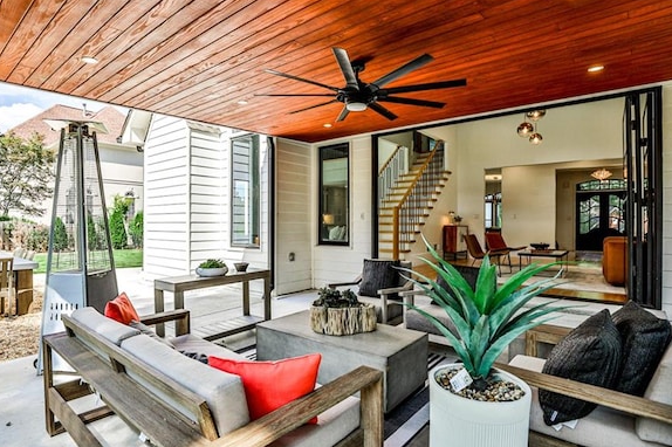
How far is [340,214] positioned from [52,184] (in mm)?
9341

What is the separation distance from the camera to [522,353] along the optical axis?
2.84m

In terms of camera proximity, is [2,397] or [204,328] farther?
[204,328]

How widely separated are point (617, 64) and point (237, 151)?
588 centimetres

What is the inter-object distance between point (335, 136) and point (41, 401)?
545 cm

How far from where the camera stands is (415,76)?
397cm

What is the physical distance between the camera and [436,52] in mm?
3365

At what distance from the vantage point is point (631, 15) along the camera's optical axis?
2828mm

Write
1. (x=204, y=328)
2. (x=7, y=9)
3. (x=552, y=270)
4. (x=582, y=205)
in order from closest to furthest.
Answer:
(x=7, y=9), (x=204, y=328), (x=552, y=270), (x=582, y=205)

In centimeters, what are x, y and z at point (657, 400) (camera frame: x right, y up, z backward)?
(125, -69, -147)

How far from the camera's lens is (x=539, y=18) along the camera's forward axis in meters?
2.82

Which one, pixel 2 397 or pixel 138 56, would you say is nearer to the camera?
pixel 2 397

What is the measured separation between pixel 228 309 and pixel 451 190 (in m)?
7.22

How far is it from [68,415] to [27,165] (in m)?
11.0

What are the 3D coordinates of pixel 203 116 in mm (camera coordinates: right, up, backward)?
(-1938, 1555, -5335)

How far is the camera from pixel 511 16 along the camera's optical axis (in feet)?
9.20

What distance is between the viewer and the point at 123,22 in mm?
2748

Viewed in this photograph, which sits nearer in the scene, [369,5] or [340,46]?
[369,5]

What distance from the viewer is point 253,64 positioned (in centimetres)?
357

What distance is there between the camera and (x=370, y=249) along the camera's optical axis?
650 centimetres

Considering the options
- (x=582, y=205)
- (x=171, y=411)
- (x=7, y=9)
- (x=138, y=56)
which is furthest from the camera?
(x=582, y=205)

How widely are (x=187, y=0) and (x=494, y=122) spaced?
9.22m

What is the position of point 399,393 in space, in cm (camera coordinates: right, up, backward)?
(43, -117, -253)
